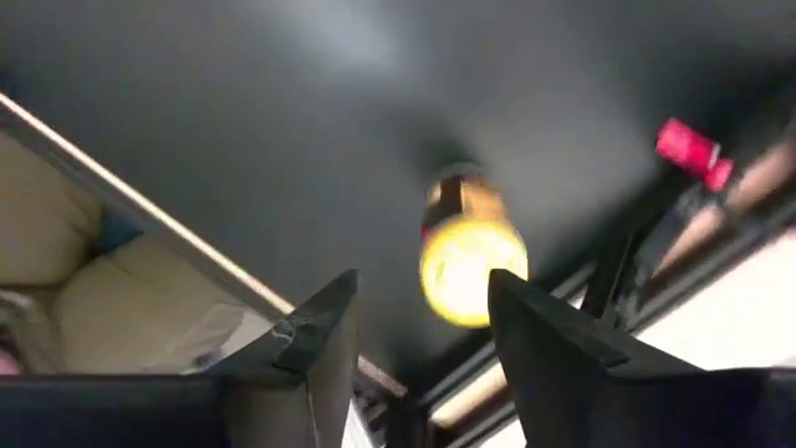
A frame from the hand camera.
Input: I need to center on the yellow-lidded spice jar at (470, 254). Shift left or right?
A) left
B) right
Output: B
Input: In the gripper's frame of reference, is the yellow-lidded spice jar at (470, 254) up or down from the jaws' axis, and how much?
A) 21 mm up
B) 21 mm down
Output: B
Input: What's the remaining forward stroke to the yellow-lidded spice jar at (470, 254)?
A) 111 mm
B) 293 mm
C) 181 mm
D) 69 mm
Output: D
